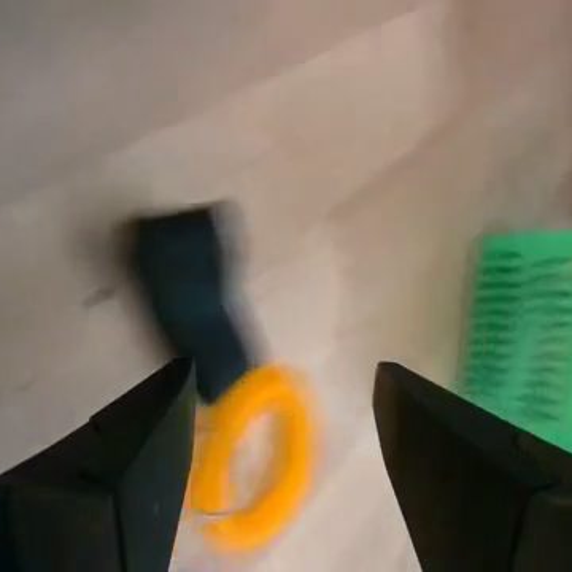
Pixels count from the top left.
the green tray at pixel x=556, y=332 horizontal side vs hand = right
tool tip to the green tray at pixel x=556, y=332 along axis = 124 mm
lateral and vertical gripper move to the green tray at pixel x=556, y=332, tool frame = right: 142 mm, down: 45 mm
